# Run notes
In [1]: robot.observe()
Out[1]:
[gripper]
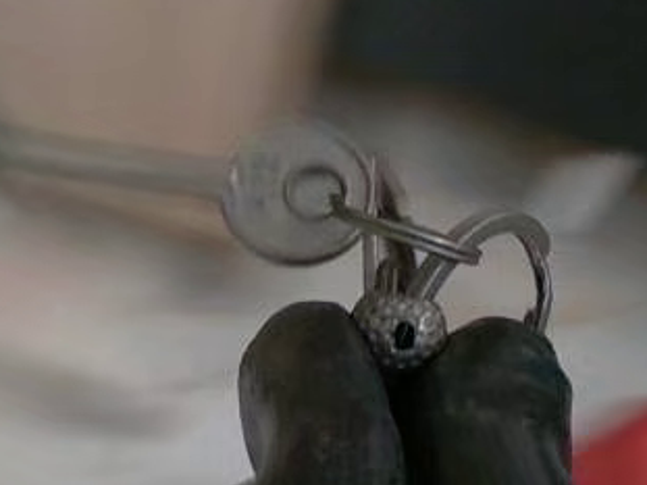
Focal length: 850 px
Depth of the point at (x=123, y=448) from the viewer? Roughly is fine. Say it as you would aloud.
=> seven hundred eighty-six millimetres
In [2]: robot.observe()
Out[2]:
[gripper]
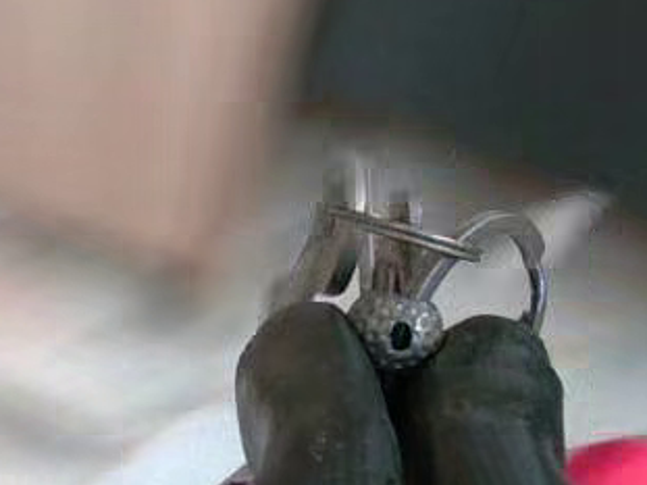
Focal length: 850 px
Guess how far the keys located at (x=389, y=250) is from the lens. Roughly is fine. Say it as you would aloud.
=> one hundred five millimetres
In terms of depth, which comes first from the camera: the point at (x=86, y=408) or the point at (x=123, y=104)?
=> the point at (x=123, y=104)
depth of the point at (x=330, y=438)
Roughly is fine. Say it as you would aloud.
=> seventy-one millimetres
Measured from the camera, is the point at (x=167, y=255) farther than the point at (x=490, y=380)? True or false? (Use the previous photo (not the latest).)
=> true
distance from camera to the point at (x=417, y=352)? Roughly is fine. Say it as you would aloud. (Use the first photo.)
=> ninety millimetres
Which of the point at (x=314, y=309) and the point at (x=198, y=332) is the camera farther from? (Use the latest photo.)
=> the point at (x=198, y=332)
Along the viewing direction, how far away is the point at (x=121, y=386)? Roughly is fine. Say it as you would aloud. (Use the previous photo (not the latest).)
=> eight hundred nineteen millimetres
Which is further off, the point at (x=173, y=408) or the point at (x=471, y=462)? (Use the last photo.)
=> the point at (x=173, y=408)
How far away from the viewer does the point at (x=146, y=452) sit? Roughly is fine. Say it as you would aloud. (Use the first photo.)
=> seven hundred eighty-seven millimetres
